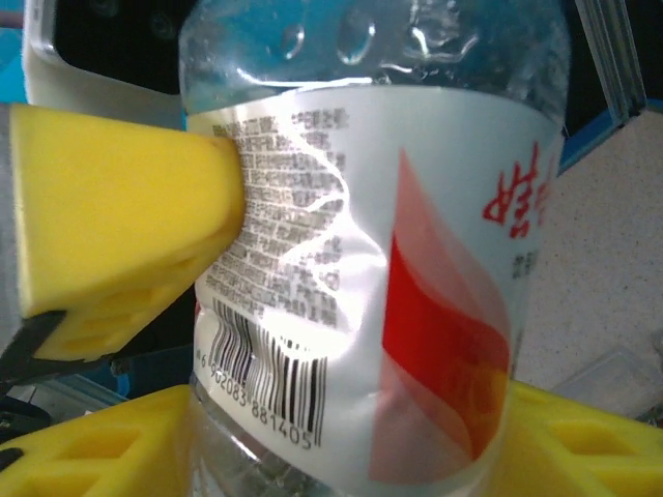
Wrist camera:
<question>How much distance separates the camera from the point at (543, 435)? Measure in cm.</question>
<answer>Estimated at 6.6cm.</answer>
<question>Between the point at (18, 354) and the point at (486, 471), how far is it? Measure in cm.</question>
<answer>Around 8.3cm.</answer>
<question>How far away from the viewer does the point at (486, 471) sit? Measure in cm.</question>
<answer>The camera is 6.7cm from the point at (486, 471).</answer>
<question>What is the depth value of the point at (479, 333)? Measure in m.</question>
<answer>I'd say 0.056m.</answer>
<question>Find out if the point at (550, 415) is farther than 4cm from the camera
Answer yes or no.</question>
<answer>Yes</answer>
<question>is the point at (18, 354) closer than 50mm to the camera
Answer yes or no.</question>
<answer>No</answer>
